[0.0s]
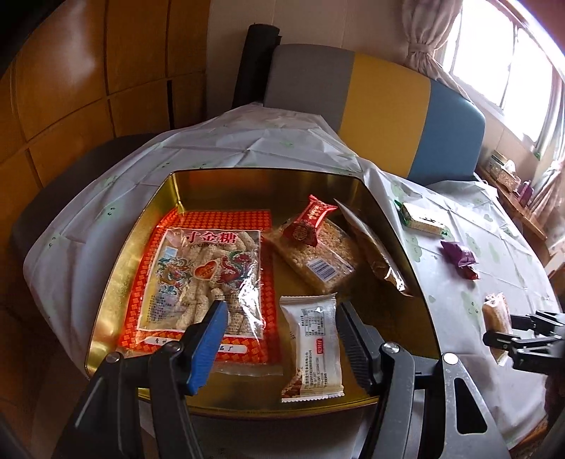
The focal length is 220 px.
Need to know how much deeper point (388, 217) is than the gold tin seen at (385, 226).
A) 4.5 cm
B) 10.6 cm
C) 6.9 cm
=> C) 6.9 cm
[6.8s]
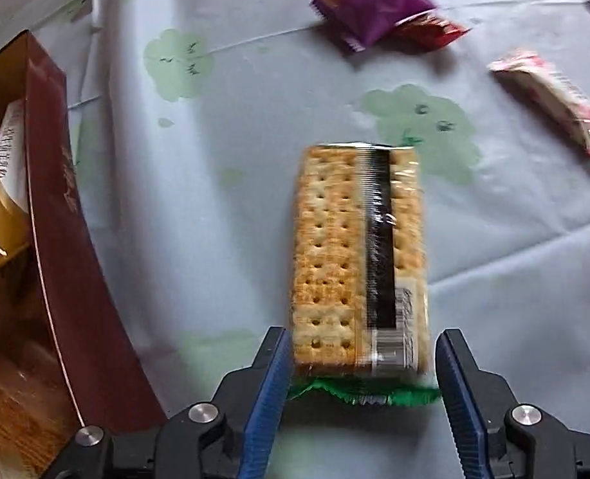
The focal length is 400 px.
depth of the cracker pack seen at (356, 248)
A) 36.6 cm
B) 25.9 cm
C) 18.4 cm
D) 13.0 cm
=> D) 13.0 cm
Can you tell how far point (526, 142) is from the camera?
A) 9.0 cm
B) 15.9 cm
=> B) 15.9 cm
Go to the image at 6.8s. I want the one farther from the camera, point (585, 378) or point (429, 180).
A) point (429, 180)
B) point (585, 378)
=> A) point (429, 180)
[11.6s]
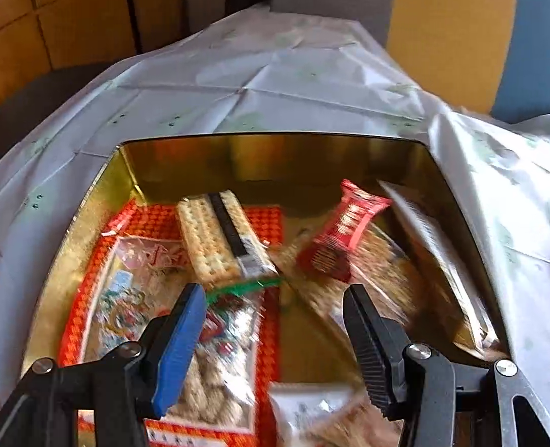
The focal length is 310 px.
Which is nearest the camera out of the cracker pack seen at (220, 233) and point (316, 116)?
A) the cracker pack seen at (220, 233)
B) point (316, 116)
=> A) the cracker pack seen at (220, 233)
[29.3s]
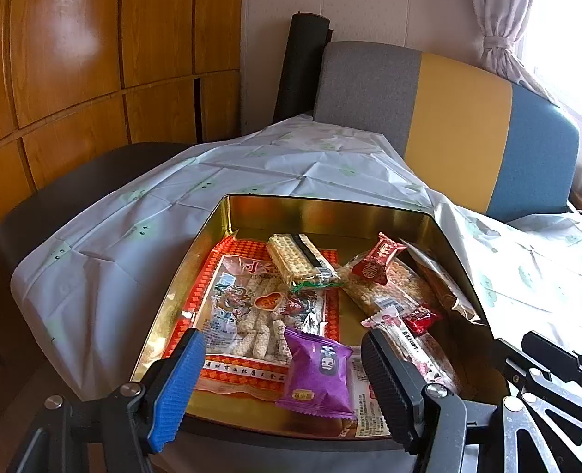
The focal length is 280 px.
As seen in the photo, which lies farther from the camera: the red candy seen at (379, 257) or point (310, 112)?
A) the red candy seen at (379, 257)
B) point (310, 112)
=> B) point (310, 112)
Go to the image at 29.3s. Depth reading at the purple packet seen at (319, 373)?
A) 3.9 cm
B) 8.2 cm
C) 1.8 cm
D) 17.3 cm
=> D) 17.3 cm
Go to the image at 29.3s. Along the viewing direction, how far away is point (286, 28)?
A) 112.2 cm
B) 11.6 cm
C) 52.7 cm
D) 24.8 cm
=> A) 112.2 cm
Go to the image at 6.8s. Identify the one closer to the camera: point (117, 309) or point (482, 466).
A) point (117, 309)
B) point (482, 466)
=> B) point (482, 466)
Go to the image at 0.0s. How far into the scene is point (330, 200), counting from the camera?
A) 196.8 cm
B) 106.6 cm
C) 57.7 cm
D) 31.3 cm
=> D) 31.3 cm
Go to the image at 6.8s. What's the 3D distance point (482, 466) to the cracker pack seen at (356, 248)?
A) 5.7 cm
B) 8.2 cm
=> B) 8.2 cm
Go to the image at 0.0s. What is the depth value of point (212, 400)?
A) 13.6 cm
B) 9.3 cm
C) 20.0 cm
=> A) 13.6 cm
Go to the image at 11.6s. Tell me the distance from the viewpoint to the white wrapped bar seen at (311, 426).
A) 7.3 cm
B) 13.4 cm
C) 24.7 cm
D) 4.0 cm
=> B) 13.4 cm
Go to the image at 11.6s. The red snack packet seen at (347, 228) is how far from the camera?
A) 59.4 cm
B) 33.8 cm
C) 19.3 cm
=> C) 19.3 cm
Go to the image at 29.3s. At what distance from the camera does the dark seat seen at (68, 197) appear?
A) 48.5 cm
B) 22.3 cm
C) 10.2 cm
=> A) 48.5 cm
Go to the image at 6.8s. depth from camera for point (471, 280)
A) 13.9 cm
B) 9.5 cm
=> A) 13.9 cm
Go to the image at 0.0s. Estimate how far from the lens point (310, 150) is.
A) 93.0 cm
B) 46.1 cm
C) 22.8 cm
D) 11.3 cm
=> B) 46.1 cm
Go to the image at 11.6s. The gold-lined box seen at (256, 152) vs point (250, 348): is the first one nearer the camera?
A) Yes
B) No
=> B) No
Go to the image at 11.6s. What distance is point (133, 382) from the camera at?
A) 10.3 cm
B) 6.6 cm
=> B) 6.6 cm
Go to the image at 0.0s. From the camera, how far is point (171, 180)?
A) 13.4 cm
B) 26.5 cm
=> B) 26.5 cm
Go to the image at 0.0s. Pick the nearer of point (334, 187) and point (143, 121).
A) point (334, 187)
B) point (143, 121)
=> A) point (334, 187)
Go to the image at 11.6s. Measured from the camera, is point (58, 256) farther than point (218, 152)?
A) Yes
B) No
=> B) No
